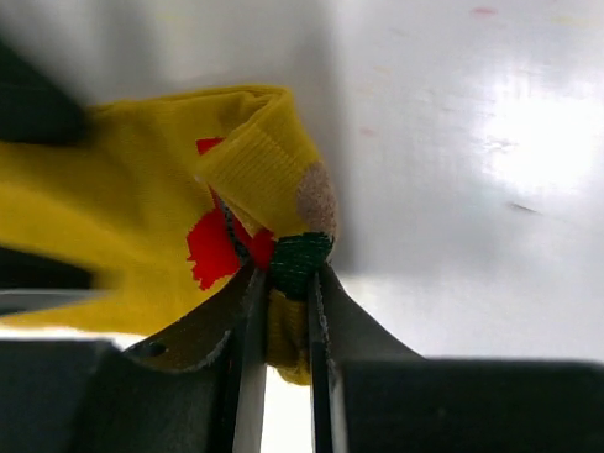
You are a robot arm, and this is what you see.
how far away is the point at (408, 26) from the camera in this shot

~12.4 centimetres.

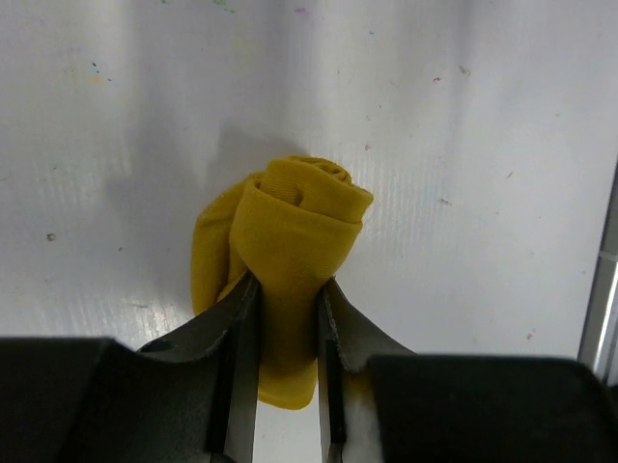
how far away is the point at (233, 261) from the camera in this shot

~13.1 centimetres.

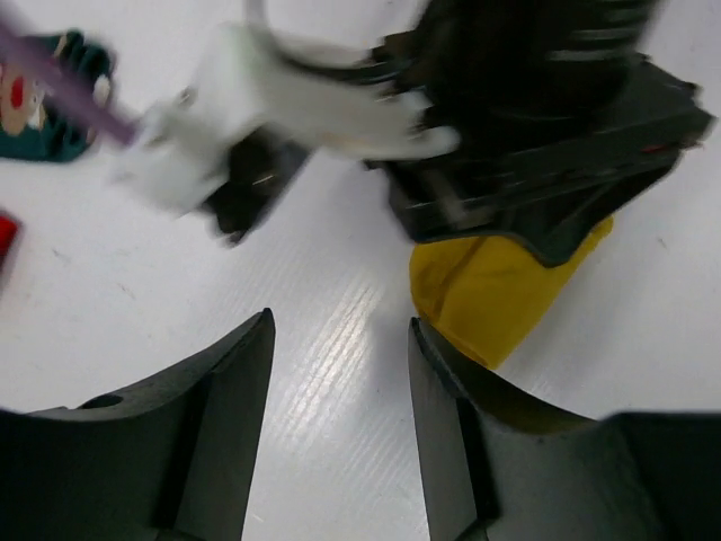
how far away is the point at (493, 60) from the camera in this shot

~11.3 centimetres.

